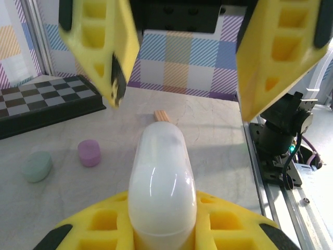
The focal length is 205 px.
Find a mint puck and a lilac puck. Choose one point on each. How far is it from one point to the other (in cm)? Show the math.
Mint puck: pixel (37, 166), depth: about 35.0 cm
Lilac puck: pixel (89, 152), depth: about 38.7 cm
Offset across the image: about 8.0 cm
Depth offset = 38.7 - 35.0 = 3.7 cm
Total distance = sqrt(offset across the image^2 + depth offset^2) = sqrt(8.0^2 + 3.7^2) = 8.8 cm
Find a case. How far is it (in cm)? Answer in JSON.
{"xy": [162, 182], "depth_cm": 5.8}
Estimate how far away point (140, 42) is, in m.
0.139
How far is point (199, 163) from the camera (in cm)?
41.4
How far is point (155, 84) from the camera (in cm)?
77.2
